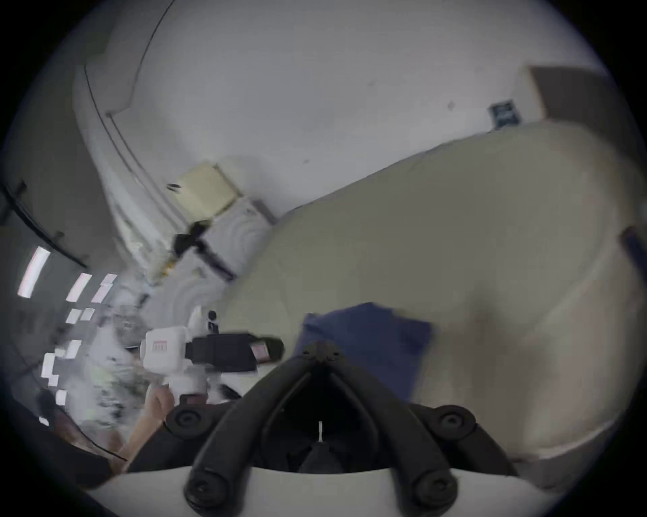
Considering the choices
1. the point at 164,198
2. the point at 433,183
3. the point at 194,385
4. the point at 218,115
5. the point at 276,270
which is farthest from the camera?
the point at 164,198

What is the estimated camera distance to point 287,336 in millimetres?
460

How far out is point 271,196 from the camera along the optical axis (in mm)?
1511

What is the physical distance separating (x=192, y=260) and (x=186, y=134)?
4.261ft

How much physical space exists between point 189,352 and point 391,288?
0.36m

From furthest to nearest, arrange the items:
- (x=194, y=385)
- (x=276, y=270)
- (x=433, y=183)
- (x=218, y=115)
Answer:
(x=218, y=115) > (x=276, y=270) > (x=433, y=183) > (x=194, y=385)

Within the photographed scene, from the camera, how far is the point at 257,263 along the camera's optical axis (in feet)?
3.76

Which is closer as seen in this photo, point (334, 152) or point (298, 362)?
point (298, 362)

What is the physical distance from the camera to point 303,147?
1.12 meters

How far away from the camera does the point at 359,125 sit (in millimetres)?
905

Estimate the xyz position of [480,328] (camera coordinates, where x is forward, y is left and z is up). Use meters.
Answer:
(0.198, -0.219, -0.097)

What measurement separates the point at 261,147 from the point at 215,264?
91.1 centimetres

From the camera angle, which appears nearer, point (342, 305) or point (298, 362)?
point (298, 362)

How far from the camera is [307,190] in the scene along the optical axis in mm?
1359

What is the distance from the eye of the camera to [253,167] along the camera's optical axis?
1.35 meters

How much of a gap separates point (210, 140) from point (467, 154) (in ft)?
5.92

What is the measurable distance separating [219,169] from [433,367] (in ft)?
6.30

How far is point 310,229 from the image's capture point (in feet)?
3.15

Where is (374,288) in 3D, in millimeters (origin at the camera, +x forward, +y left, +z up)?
(395, -108, -62)

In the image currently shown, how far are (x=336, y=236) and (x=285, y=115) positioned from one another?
92.1cm

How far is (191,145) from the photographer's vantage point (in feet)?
4.36

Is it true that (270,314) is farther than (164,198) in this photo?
No

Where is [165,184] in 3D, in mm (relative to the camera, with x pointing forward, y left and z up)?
(1589, 1796, 845)
